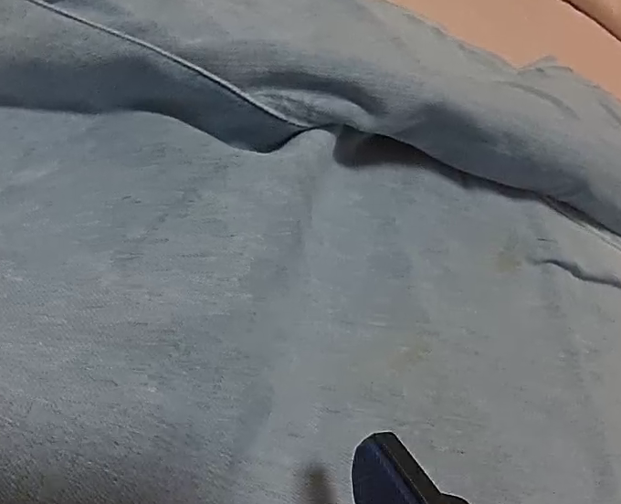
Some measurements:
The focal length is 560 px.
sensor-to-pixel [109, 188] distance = 14.9 cm.
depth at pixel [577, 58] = 46.2 cm.
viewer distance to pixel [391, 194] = 21.3 cm.
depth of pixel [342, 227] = 19.1 cm.
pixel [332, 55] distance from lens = 19.5 cm.
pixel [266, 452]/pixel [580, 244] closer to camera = Pixel [266, 452].
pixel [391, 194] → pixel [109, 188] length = 10.7 cm.
